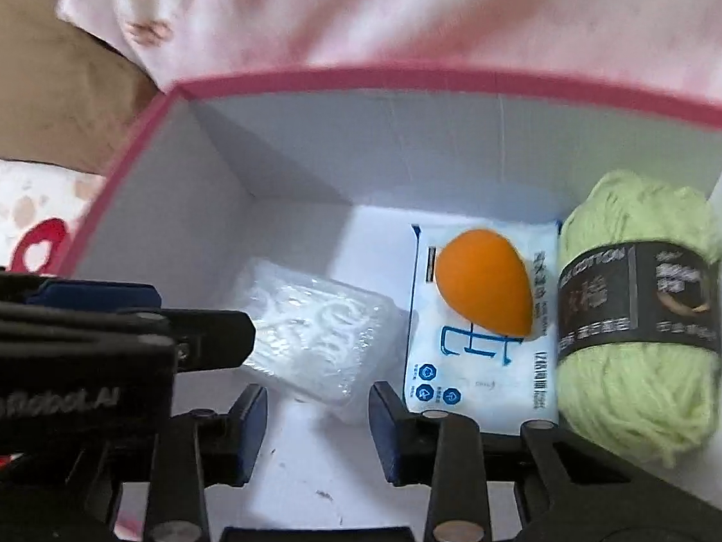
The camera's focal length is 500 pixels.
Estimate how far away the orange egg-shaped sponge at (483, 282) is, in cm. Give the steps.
Real size ≈ 4.2 cm
Endpoints: (483, 228), (483, 328)
Size in pixels = 328 − 228 = 100 px
Depth = focal length × real size ÷ size in pixels = 500 × 4.2 ÷ 100 = 21.0 cm
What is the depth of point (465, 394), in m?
0.20
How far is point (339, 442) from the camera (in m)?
0.20
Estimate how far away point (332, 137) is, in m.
0.23
